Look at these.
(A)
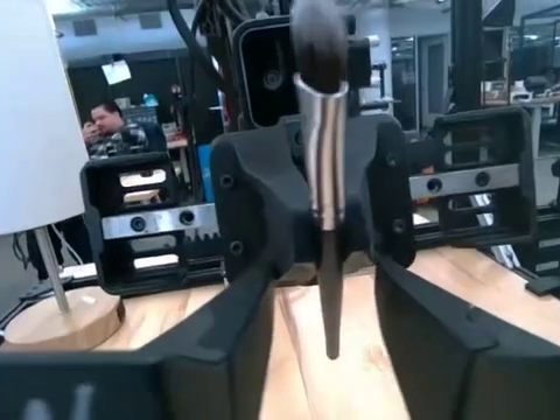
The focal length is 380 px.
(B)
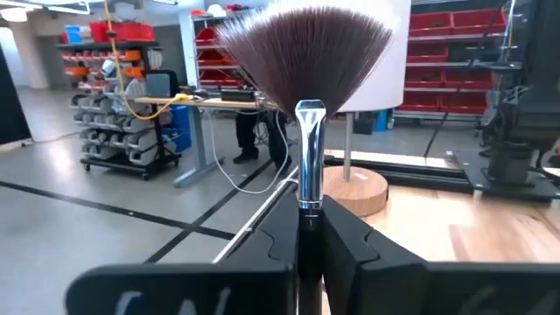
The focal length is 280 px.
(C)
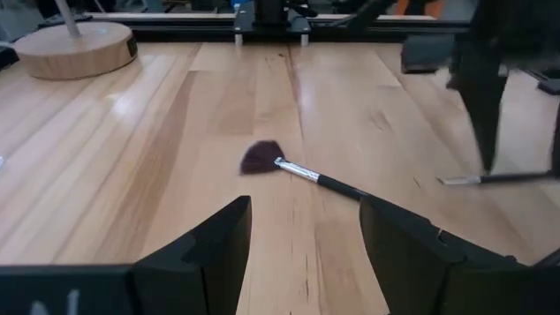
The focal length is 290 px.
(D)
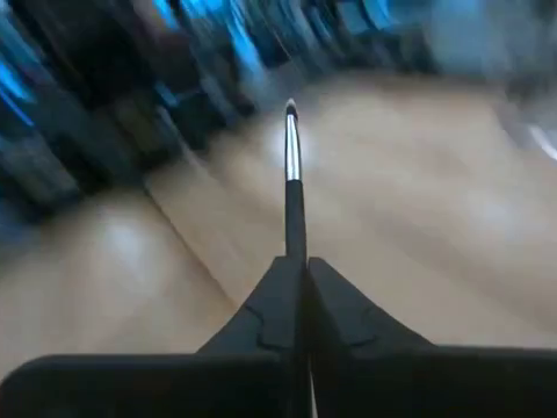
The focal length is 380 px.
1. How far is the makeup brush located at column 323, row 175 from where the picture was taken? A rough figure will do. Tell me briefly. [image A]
Depth: 87 mm.
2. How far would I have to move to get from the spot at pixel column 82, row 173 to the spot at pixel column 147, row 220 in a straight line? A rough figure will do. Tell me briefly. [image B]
The distance is about 1364 mm.
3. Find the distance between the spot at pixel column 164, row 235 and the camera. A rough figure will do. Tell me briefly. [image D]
I'd estimate 364 mm.
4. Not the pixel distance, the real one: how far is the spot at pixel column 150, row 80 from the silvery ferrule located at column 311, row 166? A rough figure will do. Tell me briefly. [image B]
Around 2516 mm, point to point.
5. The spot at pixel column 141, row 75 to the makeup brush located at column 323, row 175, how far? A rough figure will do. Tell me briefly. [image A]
Roughly 4217 mm in a straight line.
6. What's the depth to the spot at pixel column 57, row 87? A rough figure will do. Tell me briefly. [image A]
That's 446 mm.
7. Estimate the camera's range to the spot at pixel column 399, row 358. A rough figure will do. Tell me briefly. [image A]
About 86 mm.
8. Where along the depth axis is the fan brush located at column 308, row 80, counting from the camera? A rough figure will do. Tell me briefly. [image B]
Close to 94 mm.
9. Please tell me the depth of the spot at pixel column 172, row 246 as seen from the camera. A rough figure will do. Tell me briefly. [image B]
That's 1671 mm.
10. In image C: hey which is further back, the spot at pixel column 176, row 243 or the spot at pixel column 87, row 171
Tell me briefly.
The spot at pixel column 87, row 171.
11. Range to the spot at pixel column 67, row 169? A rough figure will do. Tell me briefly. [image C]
232 mm or so.
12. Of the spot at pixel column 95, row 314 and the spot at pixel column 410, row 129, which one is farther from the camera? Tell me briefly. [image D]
It's the spot at pixel column 410, row 129.
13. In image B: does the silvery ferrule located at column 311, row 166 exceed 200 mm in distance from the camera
No.
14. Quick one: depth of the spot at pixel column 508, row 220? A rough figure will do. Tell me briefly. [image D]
Its depth is about 250 mm.
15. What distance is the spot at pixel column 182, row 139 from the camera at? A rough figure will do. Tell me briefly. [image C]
I'd estimate 267 mm.
